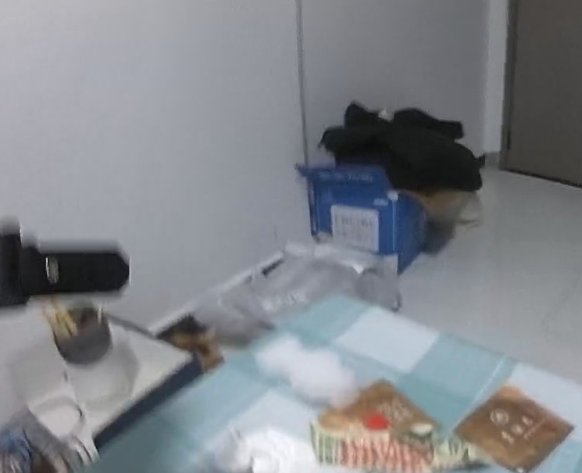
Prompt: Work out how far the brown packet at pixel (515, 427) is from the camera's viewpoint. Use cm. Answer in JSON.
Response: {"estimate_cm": 27.4}

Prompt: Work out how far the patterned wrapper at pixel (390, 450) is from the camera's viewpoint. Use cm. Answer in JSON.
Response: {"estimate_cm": 27.6}

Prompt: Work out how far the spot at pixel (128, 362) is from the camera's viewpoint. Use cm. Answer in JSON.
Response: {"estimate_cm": 96.4}

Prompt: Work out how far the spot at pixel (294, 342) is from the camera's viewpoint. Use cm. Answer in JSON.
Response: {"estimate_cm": 37.2}

